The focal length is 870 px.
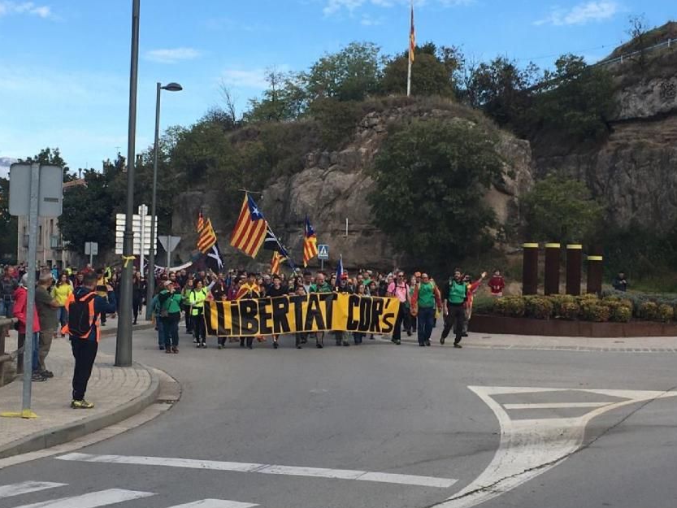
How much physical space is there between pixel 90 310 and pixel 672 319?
16.7m

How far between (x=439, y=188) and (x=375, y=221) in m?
4.40

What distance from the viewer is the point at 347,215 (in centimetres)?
5157

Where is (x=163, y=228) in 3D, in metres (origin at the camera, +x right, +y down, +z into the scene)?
(-13.44, -1.94, 67.14)

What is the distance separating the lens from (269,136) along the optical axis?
60.2m

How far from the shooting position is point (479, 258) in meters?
44.7

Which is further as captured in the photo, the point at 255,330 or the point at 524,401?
the point at 255,330

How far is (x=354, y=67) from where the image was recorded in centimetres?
6774

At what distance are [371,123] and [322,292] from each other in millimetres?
34293

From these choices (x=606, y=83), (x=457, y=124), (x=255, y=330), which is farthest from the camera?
(x=606, y=83)

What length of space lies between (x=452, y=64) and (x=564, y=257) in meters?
22.3

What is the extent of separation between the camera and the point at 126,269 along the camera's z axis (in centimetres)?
1607

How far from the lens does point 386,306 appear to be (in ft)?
70.4

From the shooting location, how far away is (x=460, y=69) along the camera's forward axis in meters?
64.5

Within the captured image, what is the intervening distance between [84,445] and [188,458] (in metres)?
1.56

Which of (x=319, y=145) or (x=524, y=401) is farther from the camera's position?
(x=319, y=145)

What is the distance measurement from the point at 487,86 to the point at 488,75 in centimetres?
75

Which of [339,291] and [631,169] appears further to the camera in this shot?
[631,169]

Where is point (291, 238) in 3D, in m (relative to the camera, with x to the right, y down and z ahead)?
(-2.94, -0.96, 54.27)

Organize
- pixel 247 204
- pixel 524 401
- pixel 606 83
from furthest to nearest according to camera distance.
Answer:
1. pixel 606 83
2. pixel 247 204
3. pixel 524 401

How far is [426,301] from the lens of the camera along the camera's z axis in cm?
2052

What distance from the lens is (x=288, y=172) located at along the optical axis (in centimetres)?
5736

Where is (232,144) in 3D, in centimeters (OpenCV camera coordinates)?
(-822, -854, 6785)
